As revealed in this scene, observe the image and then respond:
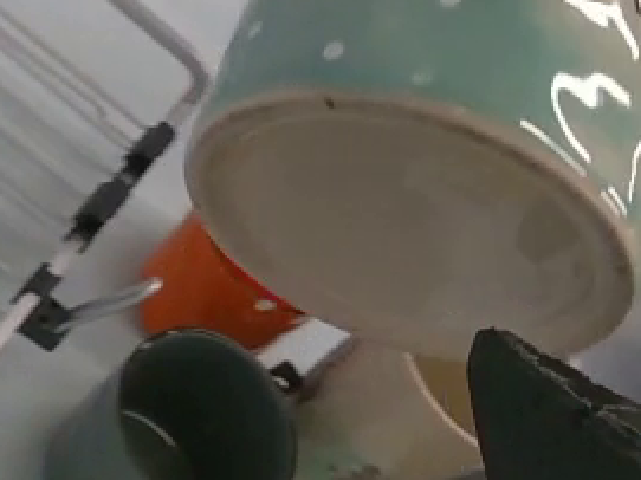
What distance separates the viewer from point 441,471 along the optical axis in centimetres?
44.5

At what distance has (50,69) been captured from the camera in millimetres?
557

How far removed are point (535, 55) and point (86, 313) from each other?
0.303m

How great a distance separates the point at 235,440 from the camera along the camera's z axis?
1.442 feet

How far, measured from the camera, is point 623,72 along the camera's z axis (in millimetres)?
137

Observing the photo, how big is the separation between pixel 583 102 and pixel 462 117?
0.018 m

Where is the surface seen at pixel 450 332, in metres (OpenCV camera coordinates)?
(0.023, 0.017, 0.173)

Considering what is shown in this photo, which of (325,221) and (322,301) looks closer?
(325,221)

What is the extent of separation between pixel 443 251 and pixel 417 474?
31.2cm

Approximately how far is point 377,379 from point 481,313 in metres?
0.272

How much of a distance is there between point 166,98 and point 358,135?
501mm

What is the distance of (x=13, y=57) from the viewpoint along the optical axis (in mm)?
539

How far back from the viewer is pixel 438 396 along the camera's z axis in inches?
17.89

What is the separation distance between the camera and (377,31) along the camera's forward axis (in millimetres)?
130

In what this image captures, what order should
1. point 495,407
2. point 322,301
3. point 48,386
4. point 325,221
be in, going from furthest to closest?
1. point 48,386
2. point 322,301
3. point 325,221
4. point 495,407

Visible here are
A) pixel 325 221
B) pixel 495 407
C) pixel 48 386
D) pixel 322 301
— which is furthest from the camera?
pixel 48 386

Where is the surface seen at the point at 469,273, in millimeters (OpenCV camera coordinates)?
(24, 5, 157)

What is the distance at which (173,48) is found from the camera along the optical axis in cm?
50.8

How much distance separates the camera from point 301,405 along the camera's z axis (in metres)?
0.463

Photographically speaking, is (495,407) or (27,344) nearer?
(495,407)

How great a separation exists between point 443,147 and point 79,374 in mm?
368

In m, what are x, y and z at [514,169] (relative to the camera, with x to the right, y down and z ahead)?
(0.026, -0.010, 0.131)

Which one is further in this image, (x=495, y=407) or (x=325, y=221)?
(x=325, y=221)
